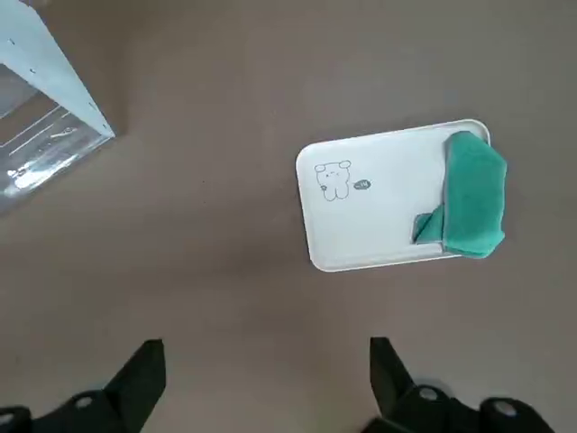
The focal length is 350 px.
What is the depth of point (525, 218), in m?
0.573
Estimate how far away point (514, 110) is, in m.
0.542
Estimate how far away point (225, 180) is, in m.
0.602
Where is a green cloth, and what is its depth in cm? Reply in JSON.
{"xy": [471, 206], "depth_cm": 54.7}
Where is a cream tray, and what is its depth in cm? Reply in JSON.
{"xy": [379, 212], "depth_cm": 59.0}
